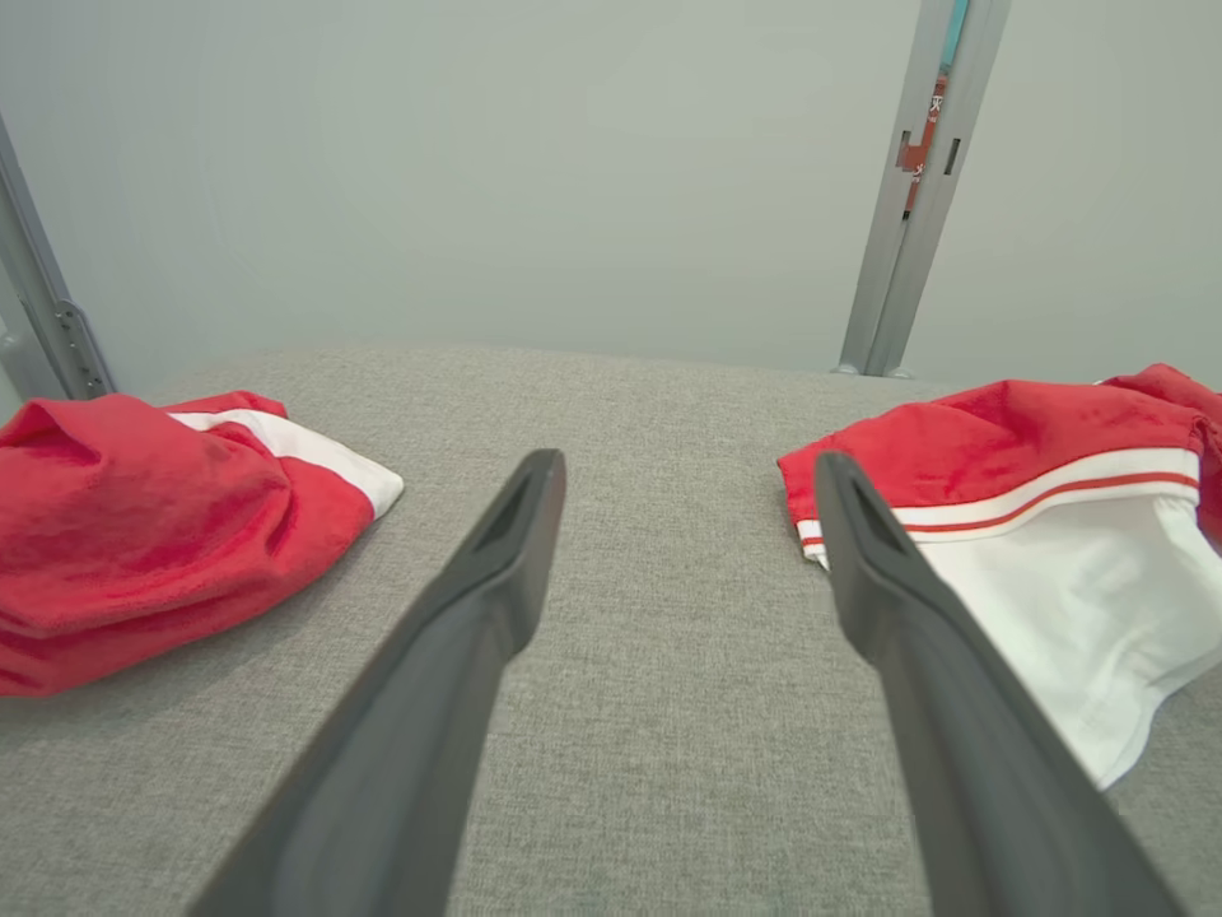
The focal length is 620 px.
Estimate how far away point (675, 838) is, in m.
0.176
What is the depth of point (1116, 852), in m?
0.051
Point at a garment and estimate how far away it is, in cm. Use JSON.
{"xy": [107, 526], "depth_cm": 17.6}
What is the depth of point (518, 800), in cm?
18.2
